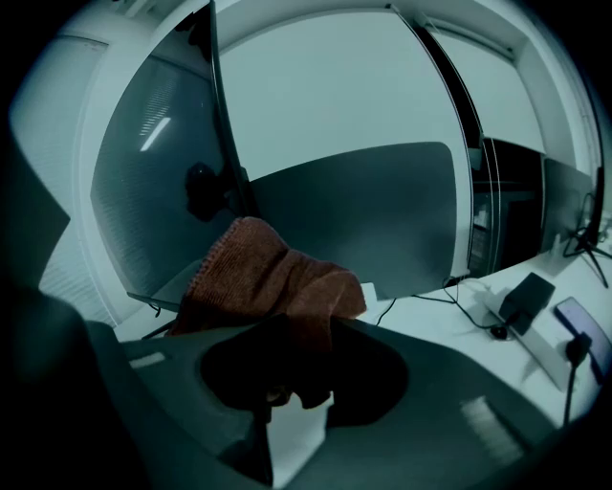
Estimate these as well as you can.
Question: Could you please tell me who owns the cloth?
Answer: Sorry, the photo can't show that.

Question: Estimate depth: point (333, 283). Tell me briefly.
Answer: The range from the camera to point (333, 283) is 8.8 centimeters.

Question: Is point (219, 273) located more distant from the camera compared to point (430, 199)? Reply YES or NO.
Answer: NO

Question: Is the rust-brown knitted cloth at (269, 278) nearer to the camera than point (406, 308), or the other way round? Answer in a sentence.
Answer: In the depth comparison of point (406, 308) and the rust-brown knitted cloth at (269, 278), the closer one is the rust-brown knitted cloth at (269, 278).

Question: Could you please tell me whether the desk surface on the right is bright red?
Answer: No, it's pale, whitish.

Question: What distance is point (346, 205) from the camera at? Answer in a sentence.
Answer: The estimated depth of point (346, 205) from the camera is 19.4 centimeters.

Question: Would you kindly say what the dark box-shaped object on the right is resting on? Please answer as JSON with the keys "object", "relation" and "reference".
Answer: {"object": "dark box-shaped object", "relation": "on", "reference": "desk"}

